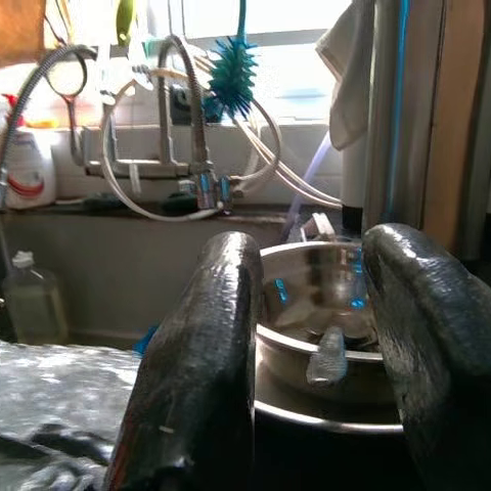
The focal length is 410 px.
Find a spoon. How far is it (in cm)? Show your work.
Pixel: (328, 354)
Edge pixels: (311, 355), (346, 355)
Size in pixels = 346 - 311 = 35 px
Physical size ~ 1.4 cm
Depth = focal length * physical size / size in pixels = 410 * 1.4 / 35 = 16.4 cm
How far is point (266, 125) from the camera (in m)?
0.613
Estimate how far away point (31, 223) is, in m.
0.707
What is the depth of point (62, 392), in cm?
18.3
